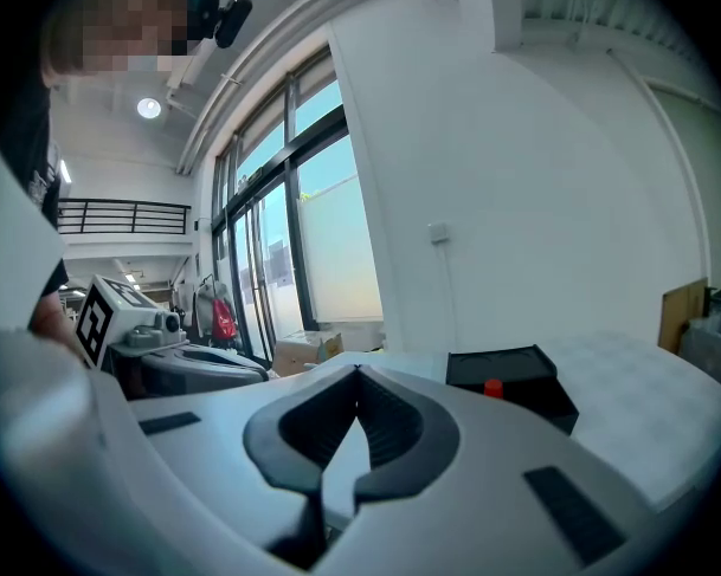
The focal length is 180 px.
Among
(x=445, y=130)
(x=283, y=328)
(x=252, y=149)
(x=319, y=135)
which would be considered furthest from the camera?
(x=252, y=149)

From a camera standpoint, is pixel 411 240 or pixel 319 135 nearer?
pixel 411 240

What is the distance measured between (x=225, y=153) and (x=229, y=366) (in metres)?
4.934

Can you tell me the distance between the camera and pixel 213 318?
2.133 metres

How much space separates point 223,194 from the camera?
8.973 ft

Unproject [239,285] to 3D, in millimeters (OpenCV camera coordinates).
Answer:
(-1882, -23, 2491)

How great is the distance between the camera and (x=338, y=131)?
1.353 metres

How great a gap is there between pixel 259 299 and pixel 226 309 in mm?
686

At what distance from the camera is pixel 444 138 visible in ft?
2.328

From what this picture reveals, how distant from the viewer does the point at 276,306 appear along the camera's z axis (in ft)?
6.686

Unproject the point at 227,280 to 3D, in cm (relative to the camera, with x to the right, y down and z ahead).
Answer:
(-227.3, -10.3, 266.7)

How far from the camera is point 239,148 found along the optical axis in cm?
244.6

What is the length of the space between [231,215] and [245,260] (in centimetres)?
92.1

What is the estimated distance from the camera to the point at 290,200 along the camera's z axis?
1.673 m

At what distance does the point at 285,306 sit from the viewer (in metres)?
1.946

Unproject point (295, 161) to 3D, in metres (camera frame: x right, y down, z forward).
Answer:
(-0.724, -1.393, 1.652)

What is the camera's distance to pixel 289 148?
1.569m

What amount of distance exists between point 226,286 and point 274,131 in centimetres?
246.7

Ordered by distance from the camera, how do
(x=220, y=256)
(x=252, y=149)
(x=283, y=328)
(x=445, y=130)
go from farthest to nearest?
1. (x=220, y=256)
2. (x=252, y=149)
3. (x=283, y=328)
4. (x=445, y=130)

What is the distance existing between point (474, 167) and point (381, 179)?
49.4 cm

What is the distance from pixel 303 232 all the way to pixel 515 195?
66.70 inches

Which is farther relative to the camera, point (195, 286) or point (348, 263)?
point (195, 286)

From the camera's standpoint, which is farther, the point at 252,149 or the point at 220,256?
the point at 220,256
